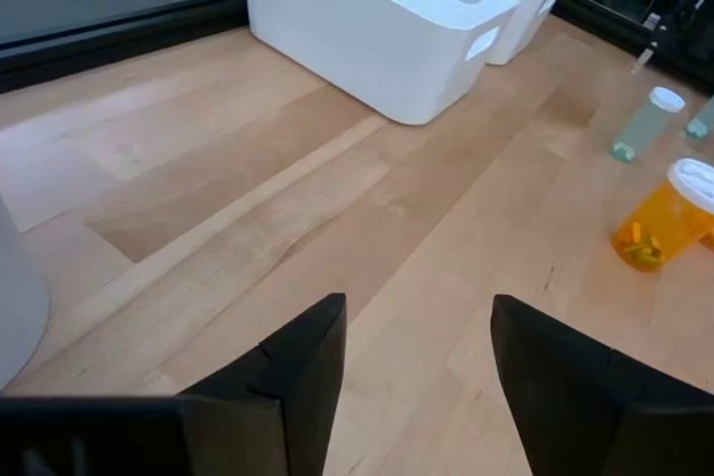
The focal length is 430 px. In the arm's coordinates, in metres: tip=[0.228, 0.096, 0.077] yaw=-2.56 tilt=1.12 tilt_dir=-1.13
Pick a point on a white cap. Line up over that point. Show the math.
White cap: pixel (701, 183)
Going straight down, the gripper lands at: (345, 432)
Gap right in the picture ≈ 0.188 m
Gap up in the picture ≈ 0.134 m
Picture right, in the arm's axes = (cos(yaw), sin(yaw)) = (cos(-2.56), sin(-2.56)) = (-0.836, -0.549)
Picture up, in the arm's axes = (-sin(yaw), cos(yaw)) = (0.549, -0.836)
Move = gap right · picture right + gap up · picture up = 0.188 · (-0.836, -0.549) + 0.134 · (0.549, -0.836) = (-0.084, -0.215) m
New position = tip + move = (0.228, 0.096) + (-0.084, -0.215) = (0.144, -0.119) m
Distance to move = √((-0.084)² + (-0.215)²) = 0.231 m
Lined up already (within 0.02 m)? 0.231 ≥ 0.02, so no
